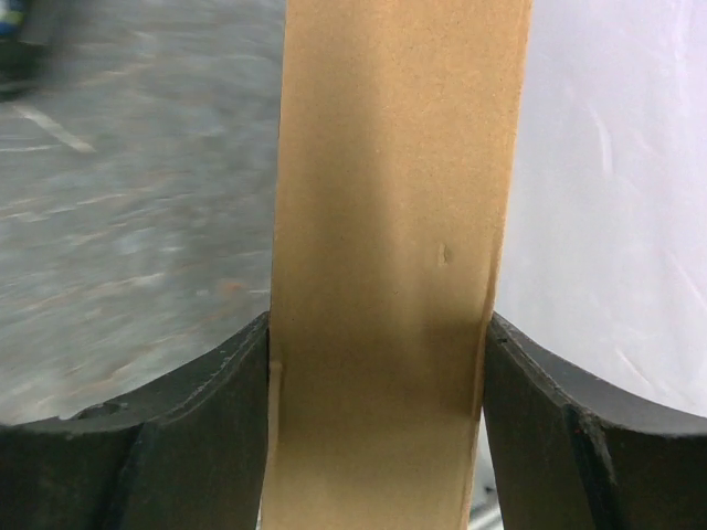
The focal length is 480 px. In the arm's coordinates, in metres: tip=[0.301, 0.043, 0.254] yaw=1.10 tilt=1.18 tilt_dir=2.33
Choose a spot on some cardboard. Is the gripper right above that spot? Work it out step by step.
Cardboard: at (404, 69)
Where the gripper would land: (379, 320)
Offset right in the picture ~ -0.024 m, ignoring height (the point only appears right of the landing spot because of the viewpoint)
Offset up in the picture ~ 0.056 m
Picture right, in the arm's axes = (cos(yaw), sin(yaw)) = (cos(1.10), sin(1.10)) = (0.454, 0.891)
Picture up, in the arm's axes = (-sin(yaw), cos(yaw)) = (-0.891, 0.454)
Move = offset right * picture right + offset up * picture up = -0.024 * (0.454, 0.891) + 0.056 * (-0.891, 0.454) = (-0.061, 0.004) m
Target = tip + move = (0.301, 0.043) + (-0.061, 0.004) = (0.240, 0.047) m
Distance to move = sqrt((-0.061)**2 + 0.004**2) = 0.061 m
Lined up (within 0.02 m)? 0.061 >= 0.02, so no
